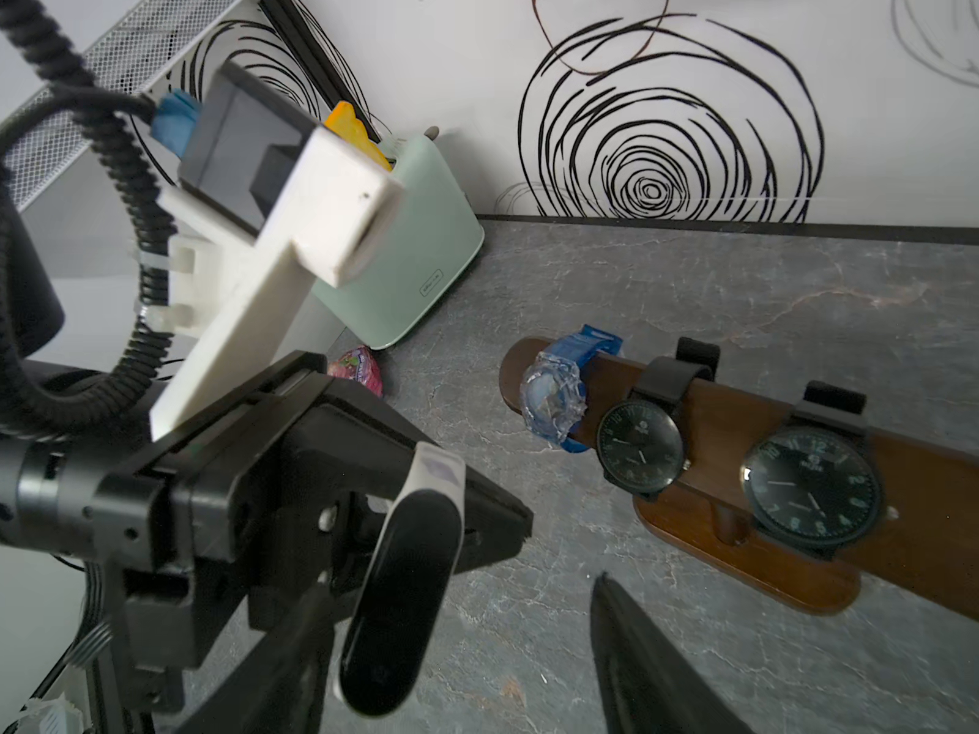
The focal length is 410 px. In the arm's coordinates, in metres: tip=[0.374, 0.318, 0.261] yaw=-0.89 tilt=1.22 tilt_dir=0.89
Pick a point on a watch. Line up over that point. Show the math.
Watch: at (402, 585)
Spot straight below the gripper: (654, 689)
Offset right in the picture ≈ -0.012 m
Offset up in the picture ≈ 0.002 m
Picture right, in the arm's axes = (cos(yaw), sin(yaw)) = (cos(-0.89), sin(-0.89)) = (0.629, -0.777)
Picture up, in the arm's axes = (-sin(yaw), cos(yaw)) = (0.777, 0.629)
Move = offset right · picture right + offset up · picture up = -0.012 · (0.629, -0.777) + 0.002 · (0.777, 0.629) = (-0.006, 0.011) m
New position = tip + move = (0.374, 0.318) + (-0.006, 0.011) = (0.368, 0.329) m
Length of the move = √((-0.006)² + 0.011²) = 0.013 m
Lined up before moving (within 0.02 m)? 0.013 < 0.02, so yes
